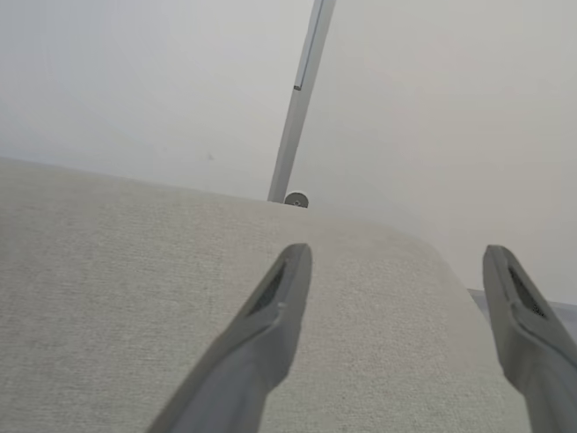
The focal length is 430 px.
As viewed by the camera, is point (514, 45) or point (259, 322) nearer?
point (259, 322)

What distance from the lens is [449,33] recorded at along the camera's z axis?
0.61 metres

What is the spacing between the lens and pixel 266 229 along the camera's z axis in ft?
1.49

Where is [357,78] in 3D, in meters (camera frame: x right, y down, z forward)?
(0.103, -0.212, 0.651)

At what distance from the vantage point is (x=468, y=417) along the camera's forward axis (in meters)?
0.30

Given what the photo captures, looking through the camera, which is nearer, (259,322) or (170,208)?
(259,322)

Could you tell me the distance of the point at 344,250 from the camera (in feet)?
1.50

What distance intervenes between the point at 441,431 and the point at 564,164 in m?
0.65

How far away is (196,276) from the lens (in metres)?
0.36

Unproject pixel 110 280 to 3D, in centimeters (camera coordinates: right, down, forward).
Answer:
(-12.1, 4.3, 34.0)

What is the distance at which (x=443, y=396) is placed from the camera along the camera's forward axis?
12.35 inches

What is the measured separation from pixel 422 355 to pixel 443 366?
0.062ft

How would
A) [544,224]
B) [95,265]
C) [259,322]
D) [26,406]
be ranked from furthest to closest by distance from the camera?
[544,224], [95,265], [26,406], [259,322]

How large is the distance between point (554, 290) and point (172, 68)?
89.3cm

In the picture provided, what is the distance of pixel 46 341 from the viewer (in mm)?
286

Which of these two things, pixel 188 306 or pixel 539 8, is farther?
pixel 539 8

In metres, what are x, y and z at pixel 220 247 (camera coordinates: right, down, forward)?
(-0.057, 0.027, 0.406)

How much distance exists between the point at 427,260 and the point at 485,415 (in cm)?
20.8

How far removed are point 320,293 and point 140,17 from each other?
440 mm

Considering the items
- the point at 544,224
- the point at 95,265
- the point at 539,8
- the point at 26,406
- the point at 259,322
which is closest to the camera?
the point at 259,322

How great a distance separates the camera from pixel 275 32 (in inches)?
23.48

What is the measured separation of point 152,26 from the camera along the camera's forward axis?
0.60 meters

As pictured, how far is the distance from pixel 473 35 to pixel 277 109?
1.056ft
